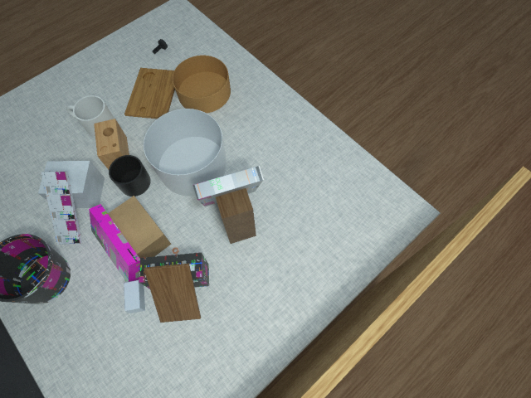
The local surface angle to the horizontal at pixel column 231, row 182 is 21°.
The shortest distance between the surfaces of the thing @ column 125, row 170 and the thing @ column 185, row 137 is 20 mm.
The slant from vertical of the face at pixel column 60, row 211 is 46°.
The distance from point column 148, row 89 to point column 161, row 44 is 154 mm.
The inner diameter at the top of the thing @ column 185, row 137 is 168 mm.
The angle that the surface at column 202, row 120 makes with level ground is 89°.
